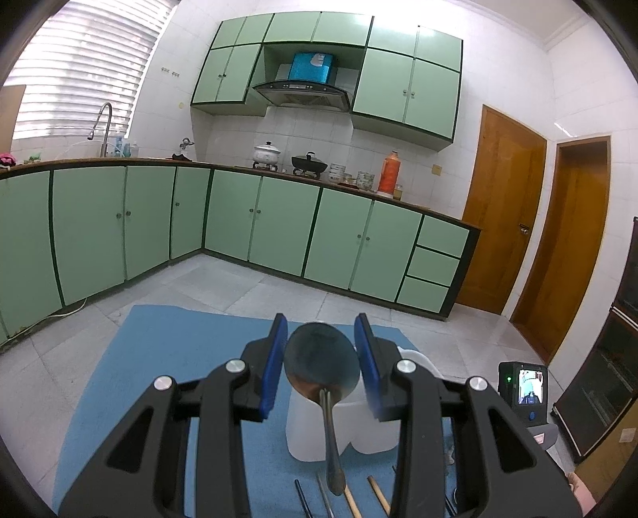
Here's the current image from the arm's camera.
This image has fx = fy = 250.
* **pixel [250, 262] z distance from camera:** 196 cm
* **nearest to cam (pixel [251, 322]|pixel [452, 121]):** pixel [251, 322]
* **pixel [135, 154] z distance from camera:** 137 cm
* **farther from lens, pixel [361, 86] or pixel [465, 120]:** pixel [465, 120]
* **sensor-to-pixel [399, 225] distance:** 163 cm
